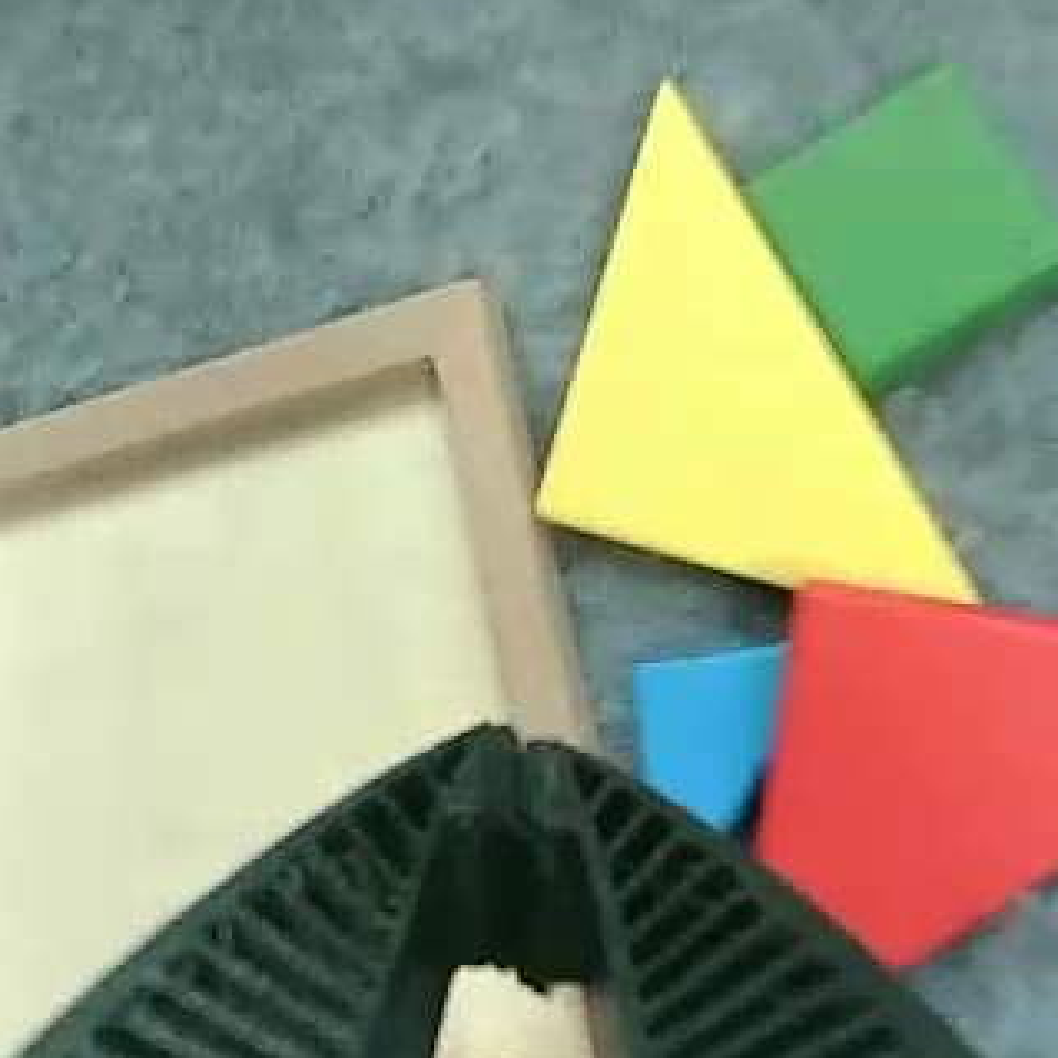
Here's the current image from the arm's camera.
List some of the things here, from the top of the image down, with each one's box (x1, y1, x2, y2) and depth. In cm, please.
- yellow triangle block: [537, 83, 975, 600]; 21.3 cm
- light blue block: [633, 643, 786, 832]; 20.5 cm

